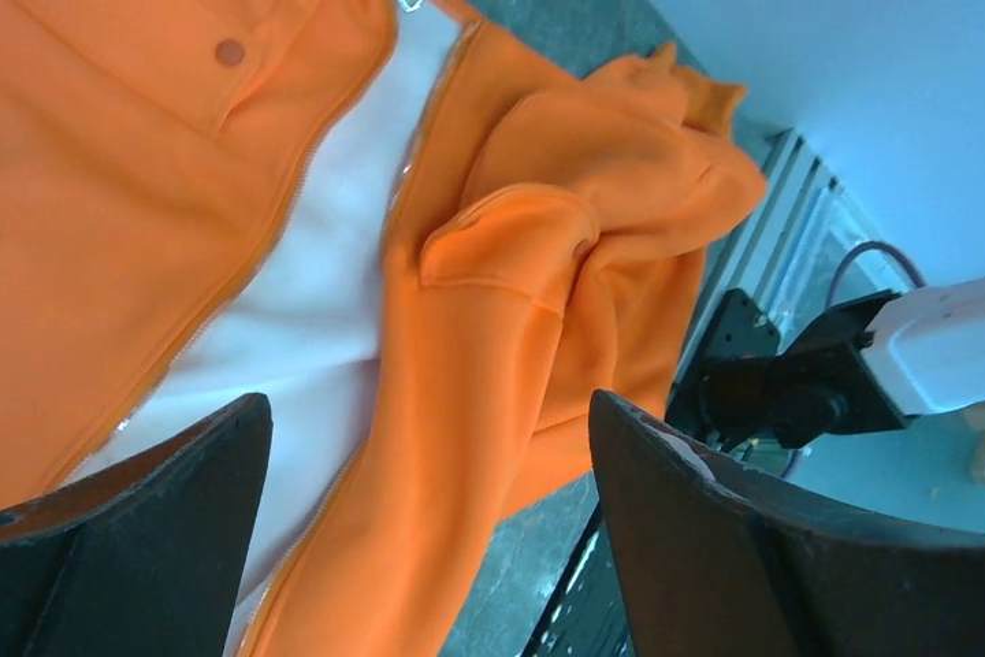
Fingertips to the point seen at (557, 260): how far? That's about 23.1 centimetres.
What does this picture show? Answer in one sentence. It shows a rumpled orange garment with a white inside lying beneath two dark gripper fingers, with a white device on a black mount to the right.
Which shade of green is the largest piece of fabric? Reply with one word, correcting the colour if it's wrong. Orange
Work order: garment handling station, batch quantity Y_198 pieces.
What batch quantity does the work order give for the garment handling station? The batch quantity is Y_198 pieces.
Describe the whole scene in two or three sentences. An orange garment with zip edges and a white inner area is spread over a grey surface, with its right side folded and bunched. Two dark gripper fingers reach in from the bottom corners. On the right, a white device on a black mount sits near a pale slatted structure and a light blue-white backdrop.
